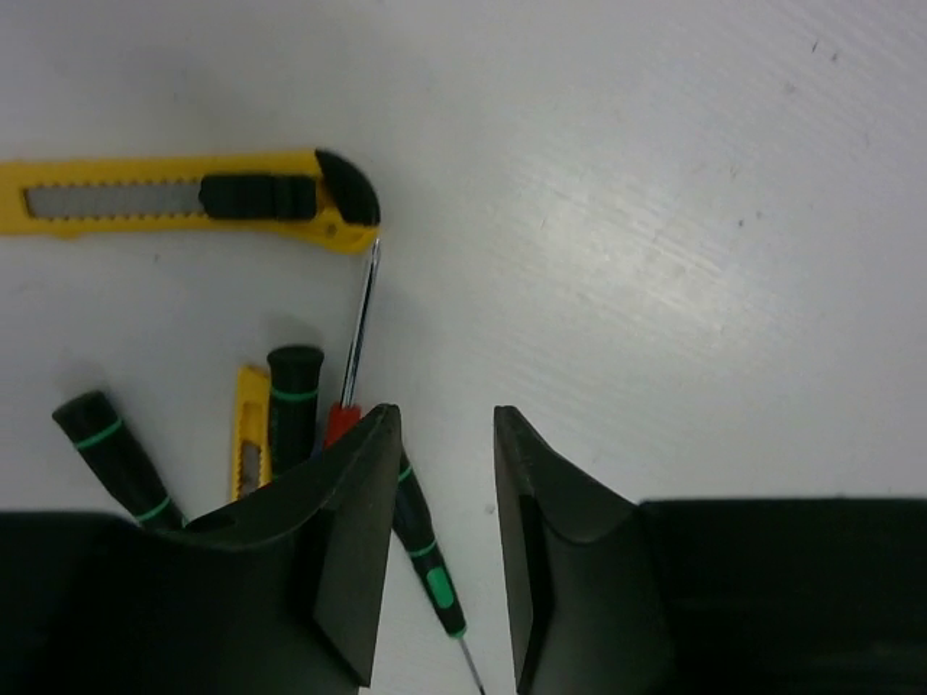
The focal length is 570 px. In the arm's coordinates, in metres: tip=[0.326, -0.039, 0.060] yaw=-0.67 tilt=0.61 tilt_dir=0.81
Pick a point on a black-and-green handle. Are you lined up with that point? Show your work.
Black-and-green handle: at (294, 398)
Where the gripper would land, going straight down: (441, 358)
Offset right in the image: about -0.050 m
Offset up in the image: about -0.009 m
Image right, in the arm's axes = (cos(yaw), sin(yaw)) = (cos(-0.67), sin(-0.67)) = (0.784, -0.621)
Image up, in the arm's axes = (-sin(yaw), cos(yaw)) = (0.621, 0.784)
Move = offset right * image right + offset up * image up = -0.050 * (0.784, -0.621) + (-0.009) * (0.621, 0.784) = (-0.045, 0.024) m
Goal = tip + move = (0.326, -0.039) + (-0.045, 0.024) = (0.281, -0.015) m
Distance to move = sqrt((-0.045)^2 + 0.024^2) = 0.051 m
Lined up (within 0.02 m)? 0.051 >= 0.02, so no
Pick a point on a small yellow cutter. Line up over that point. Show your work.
Small yellow cutter: at (251, 442)
Where the gripper would land, going straight down: (441, 358)
Offset right in the image: about -0.070 m
Offset up in the image: about -0.029 m
Image right, in the arm's axes = (cos(yaw), sin(yaw)) = (cos(-0.67), sin(-0.67)) = (0.784, -0.621)
Image up, in the arm's axes = (-sin(yaw), cos(yaw)) = (0.621, 0.784)
Move = offset right * image right + offset up * image up = -0.070 * (0.784, -0.621) + (-0.029) * (0.621, 0.784) = (-0.073, 0.021) m
Goal = tip + move = (0.326, -0.039) + (-0.073, 0.021) = (0.253, -0.018) m
Distance to move = sqrt((-0.073)^2 + 0.021^2) = 0.076 m
Already lined up (within 0.02 m)? 0.076 >= 0.02, so no
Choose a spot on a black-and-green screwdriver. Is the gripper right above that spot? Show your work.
Black-and-green screwdriver: at (423, 543)
Where the gripper would land, going straight down: (441, 358)
Offset right in the image: about -0.008 m
Offset up in the image: about -0.072 m
Image right, in the arm's axes = (cos(yaw), sin(yaw)) = (cos(-0.67), sin(-0.67)) = (0.784, -0.621)
Image up, in the arm's axes = (-sin(yaw), cos(yaw)) = (0.621, 0.784)
Move = offset right * image right + offset up * image up = -0.008 * (0.784, -0.621) + (-0.072) * (0.621, 0.784) = (-0.051, -0.051) m
Goal = tip + move = (0.326, -0.039) + (-0.051, -0.051) = (0.275, -0.090) m
Distance to move = sqrt((-0.051)^2 + (-0.051)^2) = 0.072 m
Lined up (within 0.02 m)? 0.072 >= 0.02, so no
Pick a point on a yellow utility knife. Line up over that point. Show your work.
Yellow utility knife: at (174, 200)
Where the gripper would land, going straight down: (441, 358)
Offset right in the image: about -0.084 m
Offset up in the image: about 0.056 m
Image right, in the arm's axes = (cos(yaw), sin(yaw)) = (cos(-0.67), sin(-0.67)) = (0.784, -0.621)
Image up, in the arm's axes = (-sin(yaw), cos(yaw)) = (0.621, 0.784)
Move = offset right * image right + offset up * image up = -0.084 * (0.784, -0.621) + 0.056 * (0.621, 0.784) = (-0.031, 0.096) m
Goal = tip + move = (0.326, -0.039) + (-0.031, 0.096) = (0.295, 0.057) m
Distance to move = sqrt((-0.031)^2 + 0.096^2) = 0.101 m
Already lined up (within 0.02 m)? 0.101 >= 0.02, so no
